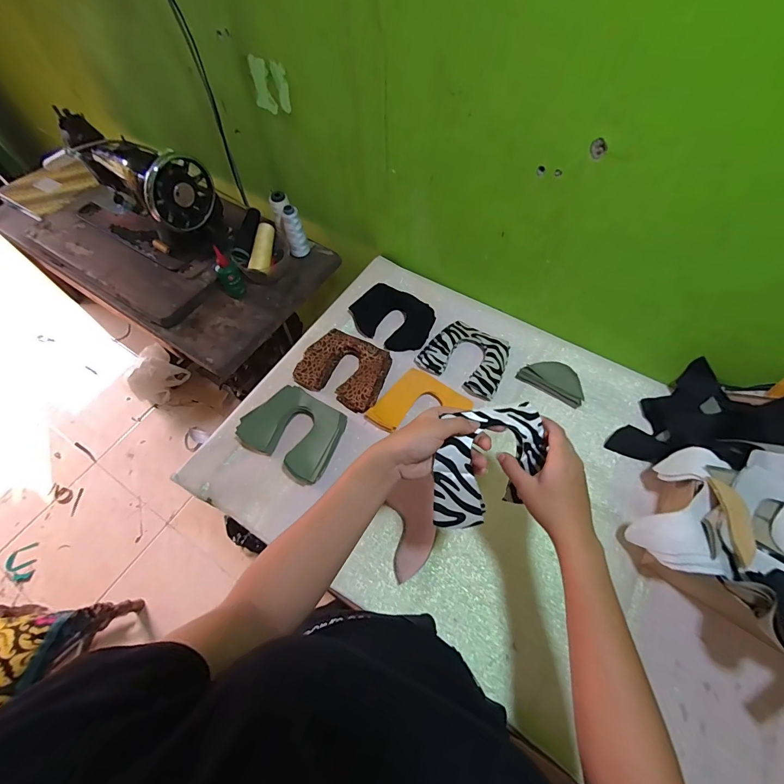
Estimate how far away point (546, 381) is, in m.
0.675
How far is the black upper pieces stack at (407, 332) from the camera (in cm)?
76.6
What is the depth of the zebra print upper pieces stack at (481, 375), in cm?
71.5
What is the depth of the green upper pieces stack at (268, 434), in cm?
64.1
